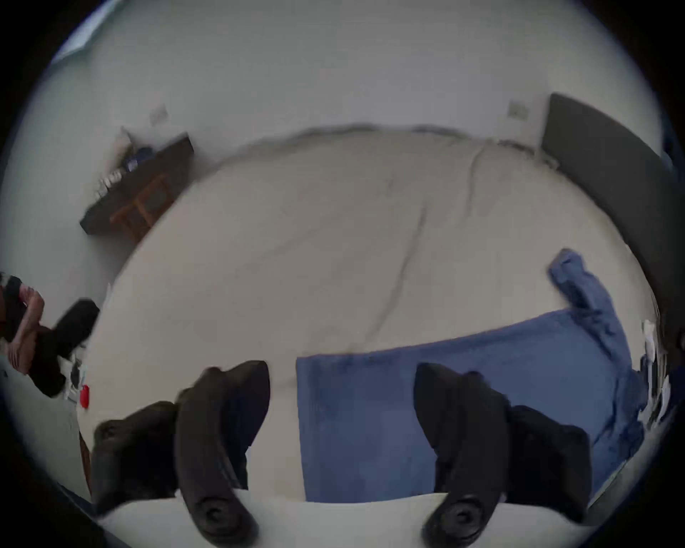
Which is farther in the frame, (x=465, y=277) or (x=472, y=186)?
(x=472, y=186)

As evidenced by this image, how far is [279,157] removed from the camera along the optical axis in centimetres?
63.5

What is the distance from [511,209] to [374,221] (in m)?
0.322

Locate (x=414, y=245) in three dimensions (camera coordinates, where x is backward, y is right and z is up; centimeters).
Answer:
(-29.3, 10.9, 4.4)

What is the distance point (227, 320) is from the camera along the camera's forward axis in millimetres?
247

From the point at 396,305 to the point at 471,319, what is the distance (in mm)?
96

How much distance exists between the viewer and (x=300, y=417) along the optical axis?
0.167m

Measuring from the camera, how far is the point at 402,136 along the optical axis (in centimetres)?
66.9

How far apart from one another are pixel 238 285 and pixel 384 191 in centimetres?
33.5

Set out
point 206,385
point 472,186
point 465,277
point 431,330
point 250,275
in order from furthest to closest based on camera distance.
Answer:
1. point 472,186
2. point 250,275
3. point 465,277
4. point 431,330
5. point 206,385

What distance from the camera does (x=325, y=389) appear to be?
18.4 cm

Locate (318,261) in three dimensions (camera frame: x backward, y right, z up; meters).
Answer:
(-0.294, -0.035, 0.020)

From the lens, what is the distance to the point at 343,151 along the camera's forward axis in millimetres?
588

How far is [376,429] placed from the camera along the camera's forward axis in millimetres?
154

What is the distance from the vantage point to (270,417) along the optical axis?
168 mm

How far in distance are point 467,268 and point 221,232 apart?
0.465 meters

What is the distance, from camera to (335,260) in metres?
0.291

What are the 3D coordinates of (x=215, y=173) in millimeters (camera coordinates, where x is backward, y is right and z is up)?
(-690, -545, 435)

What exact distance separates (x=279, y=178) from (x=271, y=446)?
1.912 ft

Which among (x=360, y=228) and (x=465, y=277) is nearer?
(x=465, y=277)

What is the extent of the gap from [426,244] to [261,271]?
25.6cm

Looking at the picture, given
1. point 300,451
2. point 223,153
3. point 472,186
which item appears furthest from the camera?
point 223,153

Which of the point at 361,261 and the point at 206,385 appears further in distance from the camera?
the point at 361,261
